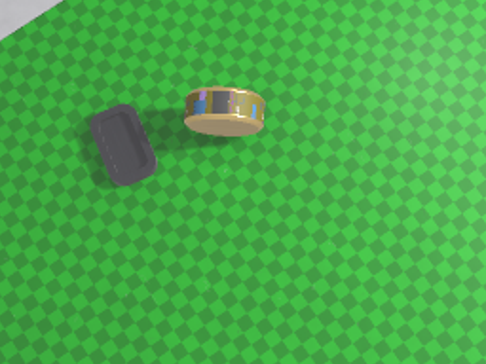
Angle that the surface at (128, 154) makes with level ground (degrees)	0
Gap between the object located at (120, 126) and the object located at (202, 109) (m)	0.046
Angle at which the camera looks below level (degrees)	79
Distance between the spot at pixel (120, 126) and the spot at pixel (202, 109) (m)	0.118
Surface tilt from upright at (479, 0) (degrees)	90
